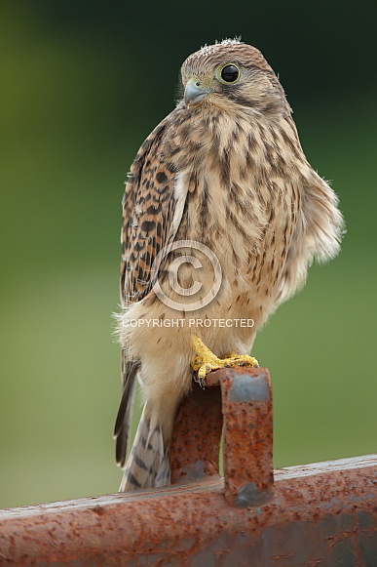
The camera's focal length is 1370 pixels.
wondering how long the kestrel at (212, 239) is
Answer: 29.0 cm.
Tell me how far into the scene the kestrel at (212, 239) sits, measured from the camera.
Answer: 85.9 cm.
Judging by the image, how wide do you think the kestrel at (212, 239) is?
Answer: 13.7 cm.
